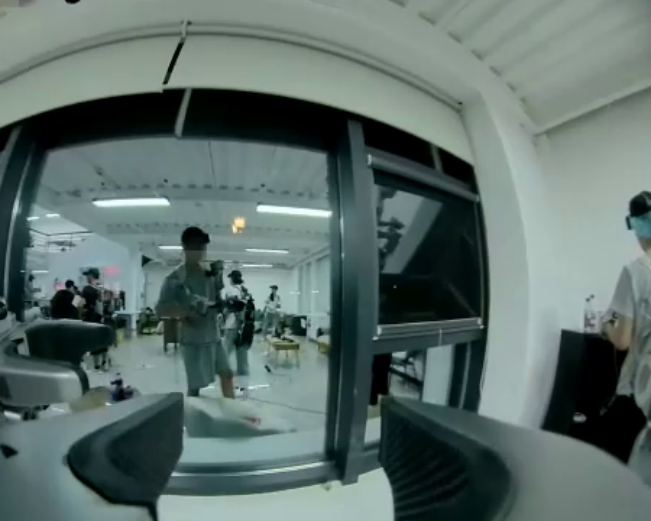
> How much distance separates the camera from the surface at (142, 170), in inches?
about 78.4 in
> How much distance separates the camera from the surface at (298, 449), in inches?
about 34.3 in
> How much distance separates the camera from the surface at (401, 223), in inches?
about 40.7 in
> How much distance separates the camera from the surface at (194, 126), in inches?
about 36.2 in
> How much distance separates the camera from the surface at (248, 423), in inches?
about 39.4 in
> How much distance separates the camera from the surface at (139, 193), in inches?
about 95.6 in
